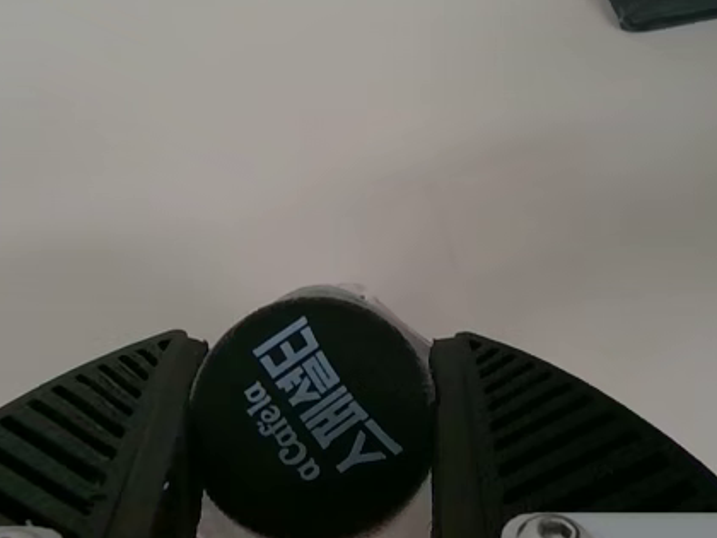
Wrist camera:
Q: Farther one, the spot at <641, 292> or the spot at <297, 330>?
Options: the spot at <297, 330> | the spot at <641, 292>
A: the spot at <641, 292>
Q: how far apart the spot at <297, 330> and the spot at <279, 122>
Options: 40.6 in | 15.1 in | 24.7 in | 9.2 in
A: 9.2 in
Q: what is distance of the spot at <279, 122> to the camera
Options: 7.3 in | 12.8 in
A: 12.8 in
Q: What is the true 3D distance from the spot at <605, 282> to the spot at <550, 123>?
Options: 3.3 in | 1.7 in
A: 3.3 in
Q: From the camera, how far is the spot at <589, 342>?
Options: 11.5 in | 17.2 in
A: 11.5 in
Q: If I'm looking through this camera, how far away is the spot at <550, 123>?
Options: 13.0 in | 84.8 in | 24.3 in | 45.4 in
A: 13.0 in
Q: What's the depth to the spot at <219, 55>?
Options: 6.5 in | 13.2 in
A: 13.2 in
